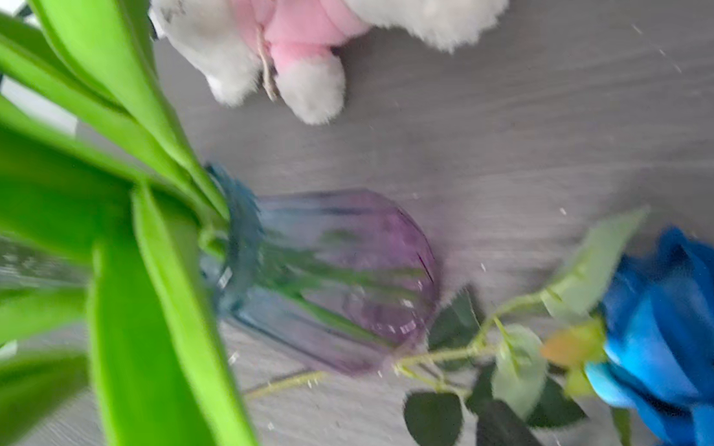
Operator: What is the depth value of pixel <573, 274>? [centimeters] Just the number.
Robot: 18
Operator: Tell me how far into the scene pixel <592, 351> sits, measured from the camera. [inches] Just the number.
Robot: 7
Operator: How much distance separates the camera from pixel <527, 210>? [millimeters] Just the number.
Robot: 238
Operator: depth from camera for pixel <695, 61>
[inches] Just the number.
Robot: 8
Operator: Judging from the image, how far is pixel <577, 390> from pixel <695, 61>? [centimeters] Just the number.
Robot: 16
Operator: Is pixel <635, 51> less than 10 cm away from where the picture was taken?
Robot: nope
